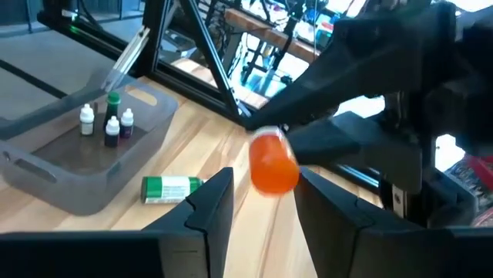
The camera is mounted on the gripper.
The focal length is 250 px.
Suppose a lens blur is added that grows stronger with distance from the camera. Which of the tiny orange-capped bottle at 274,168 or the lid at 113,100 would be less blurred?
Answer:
the tiny orange-capped bottle
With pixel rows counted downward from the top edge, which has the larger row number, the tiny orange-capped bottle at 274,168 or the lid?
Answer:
the tiny orange-capped bottle
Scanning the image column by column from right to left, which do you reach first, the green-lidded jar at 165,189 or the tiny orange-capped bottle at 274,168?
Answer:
the tiny orange-capped bottle
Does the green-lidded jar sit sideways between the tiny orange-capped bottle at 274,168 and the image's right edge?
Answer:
no
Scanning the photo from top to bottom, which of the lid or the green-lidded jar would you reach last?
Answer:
the green-lidded jar
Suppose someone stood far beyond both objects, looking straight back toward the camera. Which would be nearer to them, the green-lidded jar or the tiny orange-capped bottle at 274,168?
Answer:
the green-lidded jar
